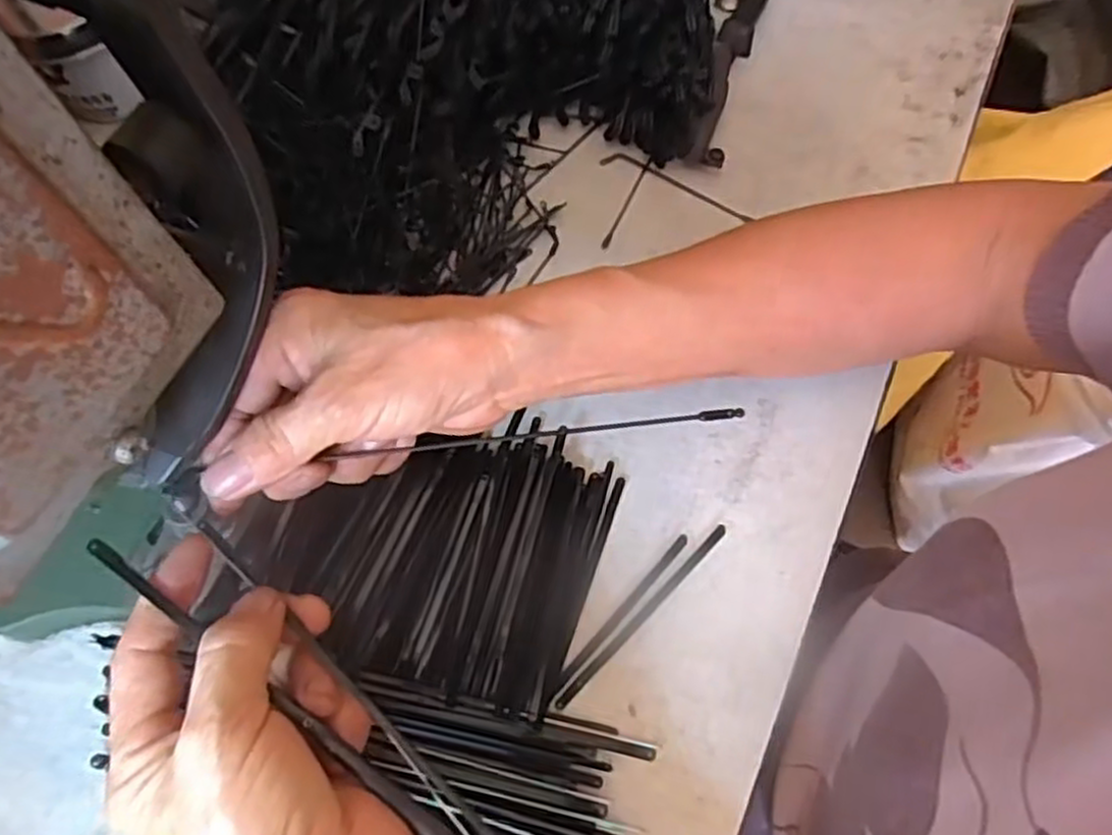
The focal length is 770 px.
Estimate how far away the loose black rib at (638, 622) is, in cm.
31.3
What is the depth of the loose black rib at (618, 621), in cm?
31.3
